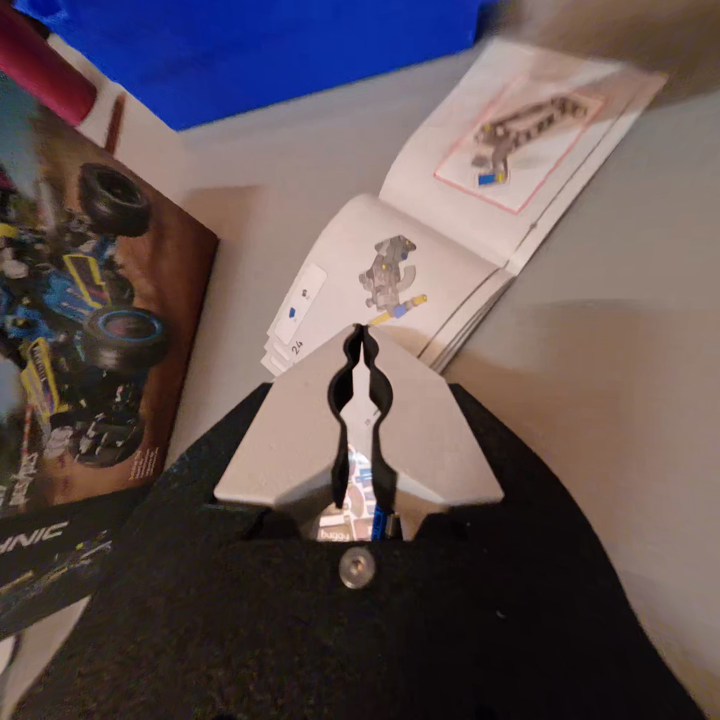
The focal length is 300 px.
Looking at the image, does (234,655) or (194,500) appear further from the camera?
(194,500)

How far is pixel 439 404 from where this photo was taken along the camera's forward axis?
8.9 centimetres

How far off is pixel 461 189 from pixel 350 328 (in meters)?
0.121

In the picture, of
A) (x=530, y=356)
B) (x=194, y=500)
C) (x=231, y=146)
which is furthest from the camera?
(x=231, y=146)

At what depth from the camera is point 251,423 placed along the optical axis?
0.270ft

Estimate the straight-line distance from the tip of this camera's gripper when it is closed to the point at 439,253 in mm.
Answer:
64

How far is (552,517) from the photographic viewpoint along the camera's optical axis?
0.061m

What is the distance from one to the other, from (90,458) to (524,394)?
0.802ft

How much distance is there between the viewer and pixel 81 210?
155 mm

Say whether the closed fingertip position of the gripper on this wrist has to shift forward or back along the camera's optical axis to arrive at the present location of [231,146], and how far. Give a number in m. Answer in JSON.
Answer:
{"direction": "forward", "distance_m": 0.107}

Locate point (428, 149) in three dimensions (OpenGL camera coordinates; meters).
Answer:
(0.043, 0.134, -0.192)

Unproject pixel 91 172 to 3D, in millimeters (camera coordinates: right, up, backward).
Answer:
(-140, 98, -157)

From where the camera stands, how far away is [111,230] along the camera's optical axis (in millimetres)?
169

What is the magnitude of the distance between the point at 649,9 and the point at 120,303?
0.351 metres

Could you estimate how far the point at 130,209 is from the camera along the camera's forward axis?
0.177 meters

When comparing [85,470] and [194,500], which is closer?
[194,500]

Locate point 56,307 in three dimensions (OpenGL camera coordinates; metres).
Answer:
(-0.151, 0.026, -0.150)

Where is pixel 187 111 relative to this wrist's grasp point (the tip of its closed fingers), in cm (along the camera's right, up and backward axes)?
(-14.9, 20.1, -10.9)

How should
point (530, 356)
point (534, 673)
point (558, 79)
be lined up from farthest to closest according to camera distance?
point (558, 79) > point (530, 356) > point (534, 673)

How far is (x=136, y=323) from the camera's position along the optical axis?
188mm

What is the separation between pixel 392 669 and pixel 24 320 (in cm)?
19.8

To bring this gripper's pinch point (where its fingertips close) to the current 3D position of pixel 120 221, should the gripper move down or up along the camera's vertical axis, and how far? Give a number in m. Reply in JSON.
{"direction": "up", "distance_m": 0.065}

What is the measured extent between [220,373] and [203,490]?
0.556 ft

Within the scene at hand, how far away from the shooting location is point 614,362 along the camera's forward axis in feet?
0.490

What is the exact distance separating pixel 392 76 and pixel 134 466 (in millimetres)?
327

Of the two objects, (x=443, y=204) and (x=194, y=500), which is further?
(x=443, y=204)

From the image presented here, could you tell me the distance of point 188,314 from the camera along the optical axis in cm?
22.2
